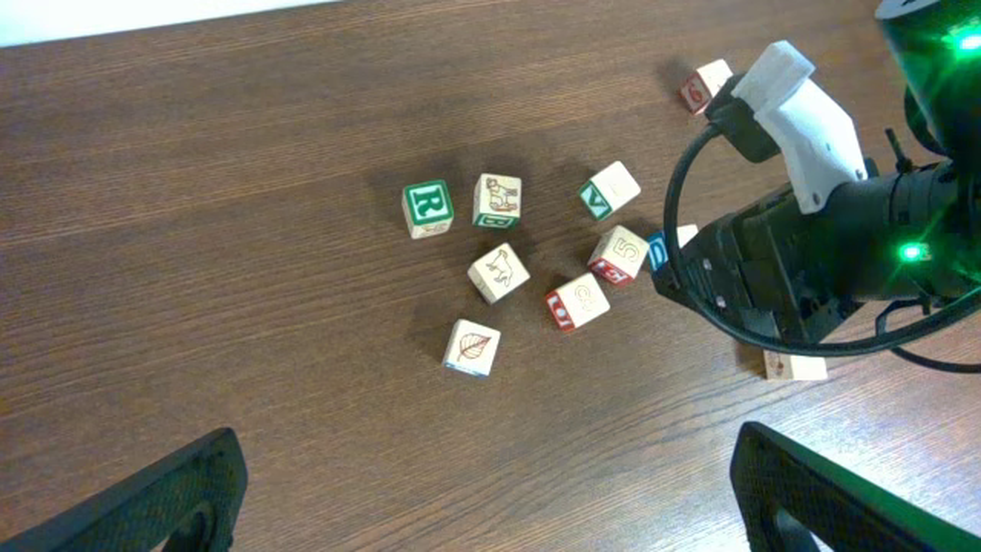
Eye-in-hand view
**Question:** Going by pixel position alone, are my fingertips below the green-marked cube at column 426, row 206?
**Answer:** yes

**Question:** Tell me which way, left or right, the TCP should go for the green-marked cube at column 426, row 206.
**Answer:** left

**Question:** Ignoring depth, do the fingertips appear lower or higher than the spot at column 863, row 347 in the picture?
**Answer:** lower

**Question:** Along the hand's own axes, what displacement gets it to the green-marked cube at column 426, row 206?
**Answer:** left: 1.8 in, down: 1.4 in, forward: 10.4 in

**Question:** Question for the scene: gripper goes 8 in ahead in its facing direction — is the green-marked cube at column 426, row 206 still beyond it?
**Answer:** yes

